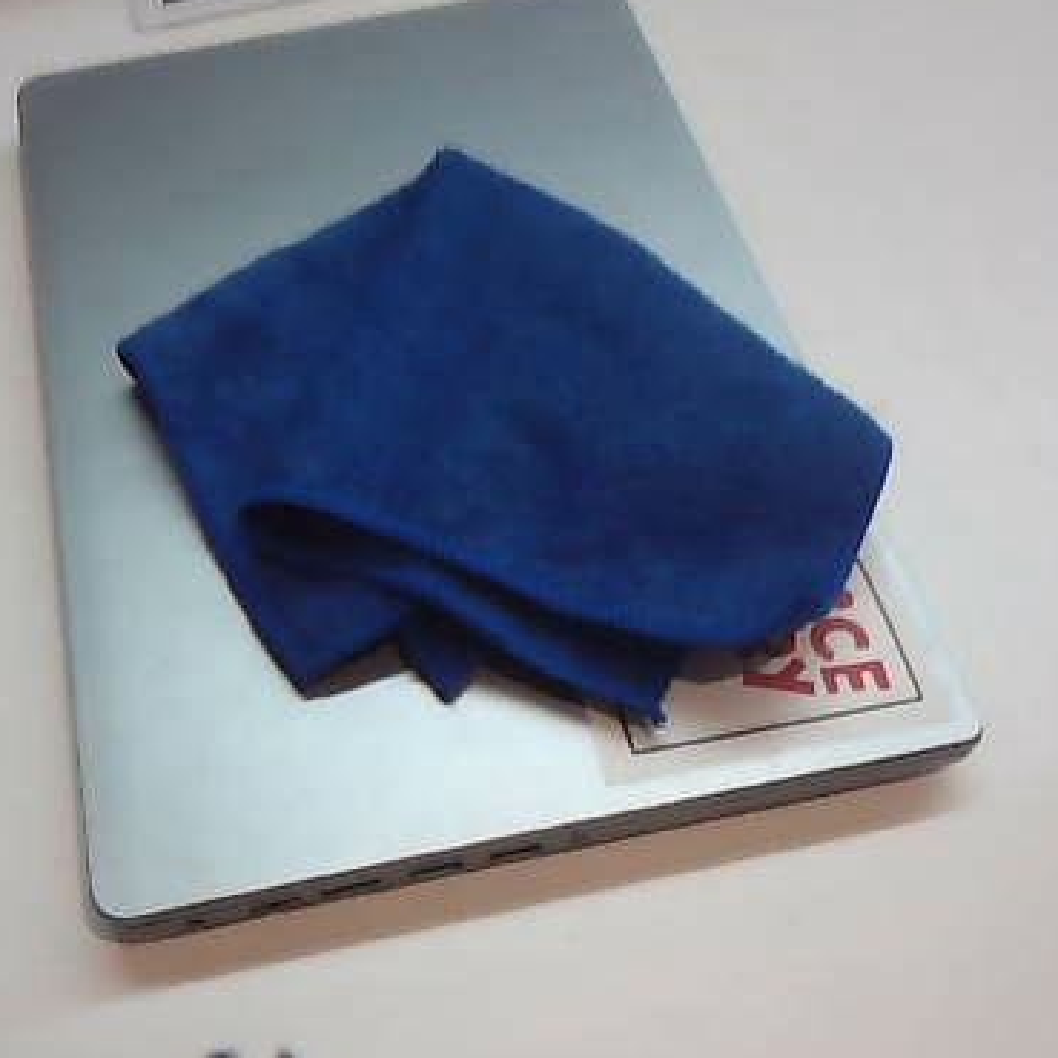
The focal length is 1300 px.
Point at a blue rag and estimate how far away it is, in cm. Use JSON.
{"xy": [514, 437], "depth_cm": 34.6}
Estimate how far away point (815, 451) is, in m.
0.339
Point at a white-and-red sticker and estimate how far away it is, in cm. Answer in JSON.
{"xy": [835, 663], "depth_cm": 33.8}
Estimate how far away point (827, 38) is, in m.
0.499
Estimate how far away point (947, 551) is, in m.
0.377
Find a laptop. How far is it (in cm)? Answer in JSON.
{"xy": [179, 669], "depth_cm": 34.8}
